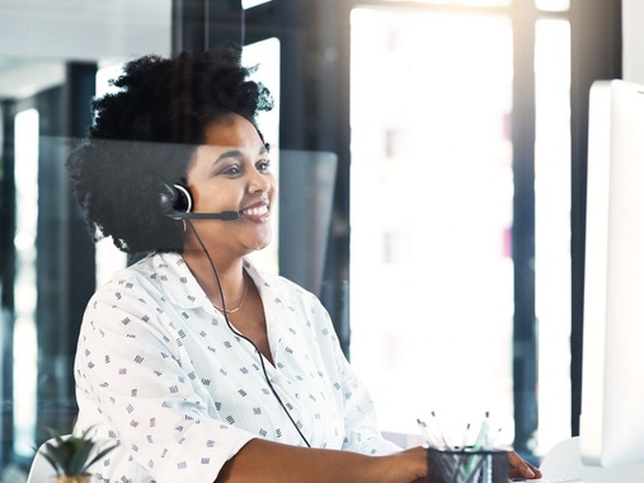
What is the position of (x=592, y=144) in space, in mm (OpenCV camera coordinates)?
(265, -95, 1060)

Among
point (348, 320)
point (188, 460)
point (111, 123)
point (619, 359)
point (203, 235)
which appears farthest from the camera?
point (348, 320)

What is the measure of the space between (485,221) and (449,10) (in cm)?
66

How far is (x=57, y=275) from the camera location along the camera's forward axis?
270 cm

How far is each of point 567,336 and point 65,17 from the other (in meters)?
1.83

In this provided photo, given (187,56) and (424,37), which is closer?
(187,56)

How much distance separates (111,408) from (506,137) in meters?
2.01

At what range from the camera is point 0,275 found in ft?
8.54

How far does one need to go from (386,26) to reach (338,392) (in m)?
1.46

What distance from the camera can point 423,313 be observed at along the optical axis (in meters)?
3.22

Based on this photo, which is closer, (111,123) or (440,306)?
(111,123)

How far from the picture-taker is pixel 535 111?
343 centimetres

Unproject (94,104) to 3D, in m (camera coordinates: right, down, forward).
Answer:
(-0.58, -0.35, 2.73)

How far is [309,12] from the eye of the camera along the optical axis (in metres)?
3.07

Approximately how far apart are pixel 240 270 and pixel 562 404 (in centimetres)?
167

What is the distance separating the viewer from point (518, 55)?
3424mm

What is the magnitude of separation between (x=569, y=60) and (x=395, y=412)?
4.18 ft

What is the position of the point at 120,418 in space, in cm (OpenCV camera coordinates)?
(-31, 27, 164)

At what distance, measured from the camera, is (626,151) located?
1064 millimetres

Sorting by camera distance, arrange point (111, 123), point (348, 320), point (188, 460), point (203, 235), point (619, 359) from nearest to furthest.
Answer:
point (619, 359)
point (188, 460)
point (203, 235)
point (111, 123)
point (348, 320)

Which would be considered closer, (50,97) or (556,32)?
(50,97)

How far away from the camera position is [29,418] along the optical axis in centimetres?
267

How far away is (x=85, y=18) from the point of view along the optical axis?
275 cm
